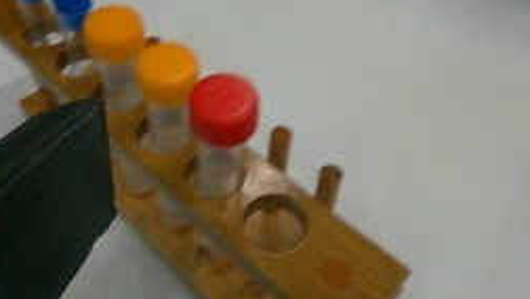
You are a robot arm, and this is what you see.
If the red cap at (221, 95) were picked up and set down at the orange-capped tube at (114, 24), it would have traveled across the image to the left.
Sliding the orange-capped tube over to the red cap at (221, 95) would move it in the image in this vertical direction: down.
